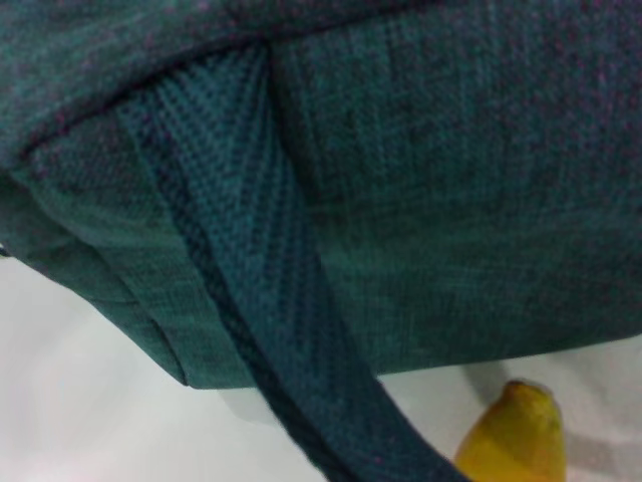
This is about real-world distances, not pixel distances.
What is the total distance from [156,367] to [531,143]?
19.9cm

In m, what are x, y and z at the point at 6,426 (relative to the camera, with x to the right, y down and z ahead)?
(-0.131, 0.075, 0.249)

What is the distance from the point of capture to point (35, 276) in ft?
0.906

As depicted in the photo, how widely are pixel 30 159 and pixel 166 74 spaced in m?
0.021

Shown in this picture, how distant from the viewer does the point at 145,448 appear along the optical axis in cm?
23.7

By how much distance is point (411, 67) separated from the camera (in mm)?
80

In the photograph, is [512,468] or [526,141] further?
[512,468]

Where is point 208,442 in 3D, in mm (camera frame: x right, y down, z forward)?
(-46, 76, 233)

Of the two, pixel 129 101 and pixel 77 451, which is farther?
pixel 77 451

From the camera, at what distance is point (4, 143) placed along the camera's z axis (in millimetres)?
79

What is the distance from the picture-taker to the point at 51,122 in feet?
0.253

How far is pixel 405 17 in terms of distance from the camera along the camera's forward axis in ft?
0.251

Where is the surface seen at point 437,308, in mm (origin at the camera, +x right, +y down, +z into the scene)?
(28, 16, 152)

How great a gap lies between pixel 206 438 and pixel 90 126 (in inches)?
7.10

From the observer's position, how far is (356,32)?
77 mm

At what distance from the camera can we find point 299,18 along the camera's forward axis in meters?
0.076

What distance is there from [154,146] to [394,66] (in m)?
0.033

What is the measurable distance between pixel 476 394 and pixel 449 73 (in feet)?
0.505

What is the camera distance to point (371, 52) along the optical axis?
7.8 cm

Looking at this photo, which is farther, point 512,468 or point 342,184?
point 512,468

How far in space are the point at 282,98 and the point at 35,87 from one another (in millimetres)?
32
